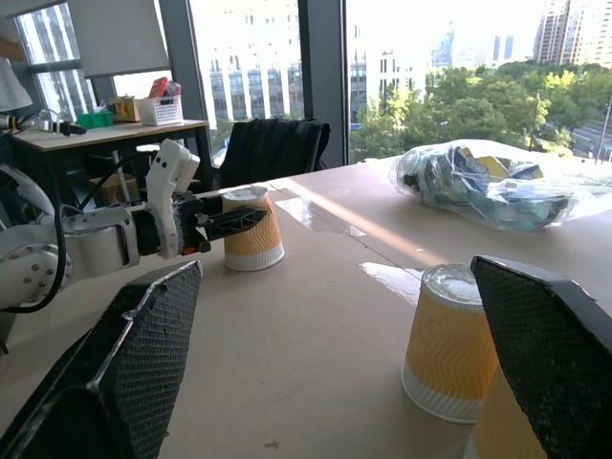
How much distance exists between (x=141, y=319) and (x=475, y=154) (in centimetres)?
57.2

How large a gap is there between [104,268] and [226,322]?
0.12 metres

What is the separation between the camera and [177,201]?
0.37 m

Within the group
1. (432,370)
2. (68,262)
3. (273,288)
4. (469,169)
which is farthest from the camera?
(469,169)

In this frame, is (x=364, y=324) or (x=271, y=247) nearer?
(x=364, y=324)

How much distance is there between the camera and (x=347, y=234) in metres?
0.53

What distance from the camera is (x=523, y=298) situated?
7.8 centimetres

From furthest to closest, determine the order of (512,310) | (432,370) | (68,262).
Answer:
(68,262) → (432,370) → (512,310)

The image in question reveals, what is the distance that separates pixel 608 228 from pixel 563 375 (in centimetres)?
56.3

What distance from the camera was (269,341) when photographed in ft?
1.11

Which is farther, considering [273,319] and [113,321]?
[273,319]

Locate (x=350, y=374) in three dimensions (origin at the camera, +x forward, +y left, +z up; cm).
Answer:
(29.8, -4.0, -11.5)

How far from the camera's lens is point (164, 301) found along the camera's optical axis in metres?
0.08

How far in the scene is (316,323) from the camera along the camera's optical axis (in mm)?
358

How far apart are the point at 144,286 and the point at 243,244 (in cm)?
36.5

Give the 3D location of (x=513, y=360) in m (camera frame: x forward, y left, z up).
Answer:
(0.082, -0.047, -0.029)

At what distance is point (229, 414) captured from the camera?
26.8 centimetres

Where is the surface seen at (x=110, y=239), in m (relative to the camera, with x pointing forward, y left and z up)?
(0.337, 0.170, -0.009)

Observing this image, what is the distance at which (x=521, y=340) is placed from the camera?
0.08 meters

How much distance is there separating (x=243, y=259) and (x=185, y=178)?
12.0 centimetres

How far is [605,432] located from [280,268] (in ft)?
1.34

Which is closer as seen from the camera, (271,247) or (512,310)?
(512,310)

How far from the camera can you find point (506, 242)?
0.48 metres
